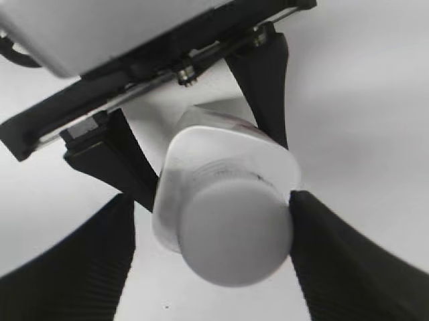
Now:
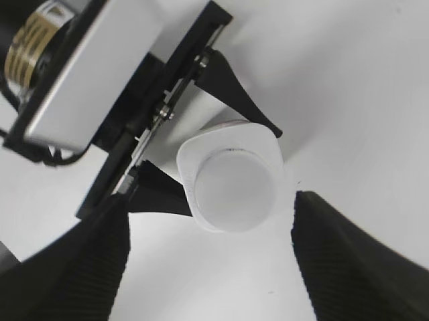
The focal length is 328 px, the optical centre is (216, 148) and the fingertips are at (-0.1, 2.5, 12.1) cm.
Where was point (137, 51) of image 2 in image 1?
out of view
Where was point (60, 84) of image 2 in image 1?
out of view
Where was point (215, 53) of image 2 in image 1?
[278, 37]
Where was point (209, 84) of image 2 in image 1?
[250, 69]
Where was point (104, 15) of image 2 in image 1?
out of view
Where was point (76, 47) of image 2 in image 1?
out of view
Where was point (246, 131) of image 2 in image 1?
[272, 154]
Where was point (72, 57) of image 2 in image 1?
out of view
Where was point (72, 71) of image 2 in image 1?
out of view
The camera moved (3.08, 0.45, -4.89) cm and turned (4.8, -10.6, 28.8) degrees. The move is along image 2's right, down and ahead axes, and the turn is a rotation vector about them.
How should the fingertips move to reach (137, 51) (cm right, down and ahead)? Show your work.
In image 1: out of view, so can't triangulate
Estimated depth: about 12.7 cm
Right of the camera = (x - centre x) * depth / focal length = (137 - 216) * 12.7 / 328 = -3.1 cm
Down from the camera = (y - centre y) * depth / focal length = (51 - 148) * 12.7 / 328 = -3.8 cm
From the fingertips = (right, down, depth) - fingertips = (-3.1, -3.8, 12.7) - (-0.1, 2.5, 12.1) = (-3.0, -6.3, 0.6) cm
Between the fingers? no
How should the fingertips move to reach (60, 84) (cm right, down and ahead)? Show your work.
In image 1: out of view, so can't triangulate
Estimated depth: about 12.1 cm
Right of the camera = (x - centre x) * depth / focal length = (60 - 216) * 12.1 / 328 = -5.8 cm
Down from the camera = (y - centre y) * depth / focal length = (84 - 148) * 12.1 / 328 = -2.4 cm
From the fingertips = (right, down, depth) - fingertips = (-5.8, -2.4, 12.1) - (-0.1, 2.5, 12.1) = (-5.7, -4.9, 0.0) cm
Between the fingers? no
